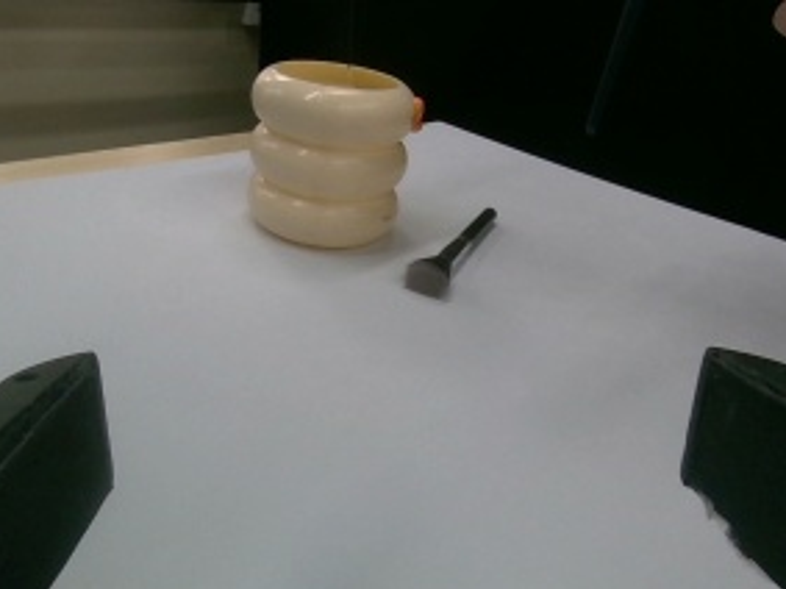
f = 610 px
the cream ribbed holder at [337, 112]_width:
0.097 m
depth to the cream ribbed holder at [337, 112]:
0.336 m
